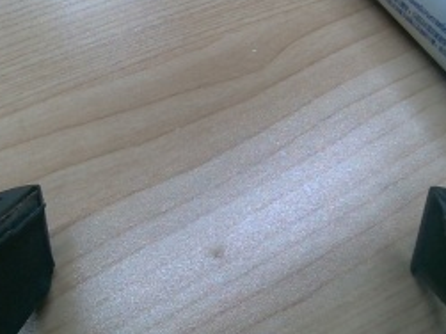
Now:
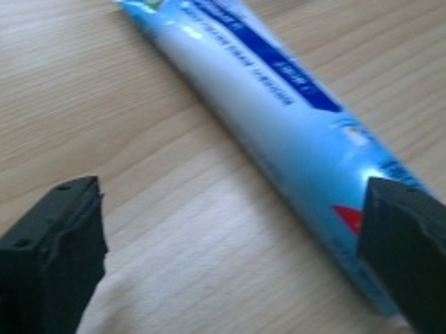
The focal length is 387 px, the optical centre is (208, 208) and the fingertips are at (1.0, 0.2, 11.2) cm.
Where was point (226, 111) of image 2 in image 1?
[424, 6]
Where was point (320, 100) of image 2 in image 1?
out of view
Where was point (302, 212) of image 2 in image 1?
out of view
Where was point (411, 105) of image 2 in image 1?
out of view
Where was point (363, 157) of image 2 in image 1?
out of view
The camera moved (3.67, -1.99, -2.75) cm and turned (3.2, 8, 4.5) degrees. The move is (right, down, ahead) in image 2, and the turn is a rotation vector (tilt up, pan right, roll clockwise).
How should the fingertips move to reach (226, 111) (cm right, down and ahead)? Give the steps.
Match in image 1: (424, 6)
Lens distortion: small
With the camera's turn undone = (424, 6) rotated by (-3.2, -8, -4.5) degrees = (339, 31)
Disparity in x = 339 - 226 = 113 px
Pixels from centre = 339 - 208 = 131 px
Depth = (focal length × move right - pixels from centre × move ahead) / disparity = (387 × 3.67 - 131 × (-2.75)) / 113 = (1420.29 - (-360.25)) / 113 = 1780.54 / 113 = 15.8 cm
Right of the camera = (x - centre x) × depth / focal length = (226 - 208) × 15.8 / 387 = 0.7 cm
Down from the camera = (y - centre y) × depth / focal length = (111 - 208) × 15.8 / 387 = -4.0 cm
From the fingertips = (right, down, depth) - fingertips = (0.7, -4.0, 15.8) - (1.0, 0.2, 11.2) = (-0.3, -4.2, 4.6) cm
Would closing now pinch that exact spot? no
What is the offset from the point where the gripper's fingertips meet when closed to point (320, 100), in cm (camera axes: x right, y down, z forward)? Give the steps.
Match in image 1: out of view, so can't triangulate
Estimated depth ≈ 14.0 cm
Right of the camera = (x - centre x) × depth / focal length = (320 - 208) × 14.0 / 387 = 4.1 cm
Down from the camera = (y - centre y) × depth / focal length = (100 - 208) × 14.0 / 387 = -3.9 cm
From the fingertips = (right, down, depth) - fingertips = (4.1, -3.9, 14.0) - (1.0, 0.2, 11.2) = (3.1, -4.1, 2.8) cm
Would closing now pinch that exact spot? no
